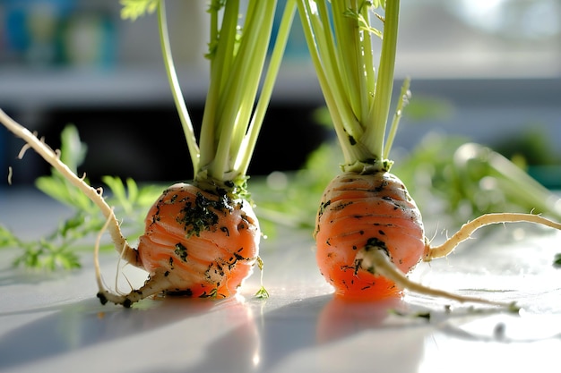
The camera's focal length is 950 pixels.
Prompt: Camera distance of the thin white root @ 402,282? Tell me briefly.
Response: 291 mm or so.

